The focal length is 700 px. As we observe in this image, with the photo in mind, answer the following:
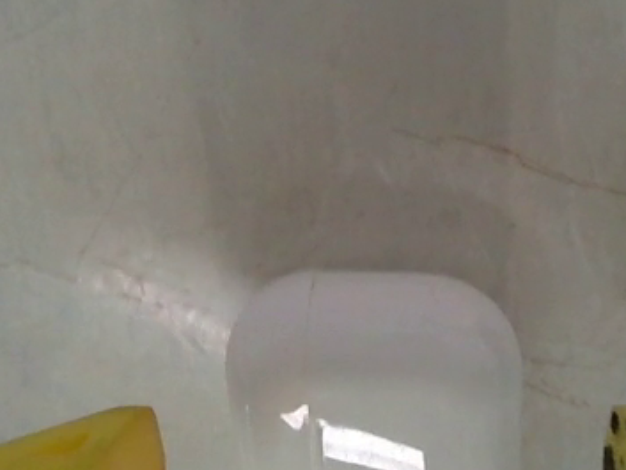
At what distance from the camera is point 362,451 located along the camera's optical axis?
0.099 m

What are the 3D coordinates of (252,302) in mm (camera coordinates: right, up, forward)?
(-10, -11, 118)

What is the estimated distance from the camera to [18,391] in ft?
0.448

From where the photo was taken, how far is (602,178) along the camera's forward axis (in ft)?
0.333

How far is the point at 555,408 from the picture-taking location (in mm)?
116

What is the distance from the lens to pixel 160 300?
0.124 meters

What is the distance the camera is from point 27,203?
122 mm

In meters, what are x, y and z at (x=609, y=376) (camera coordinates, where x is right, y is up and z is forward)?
(0.049, -0.023, 0.113)

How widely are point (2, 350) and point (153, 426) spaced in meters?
0.053

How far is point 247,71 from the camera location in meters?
0.106

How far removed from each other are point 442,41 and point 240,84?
0.032 m

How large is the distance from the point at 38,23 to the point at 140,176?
2.8 cm

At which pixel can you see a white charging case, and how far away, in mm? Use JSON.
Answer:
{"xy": [376, 435], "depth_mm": 98}

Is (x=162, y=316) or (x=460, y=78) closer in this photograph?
(x=460, y=78)

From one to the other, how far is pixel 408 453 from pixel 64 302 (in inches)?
2.62

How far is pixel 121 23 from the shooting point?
0.107 metres
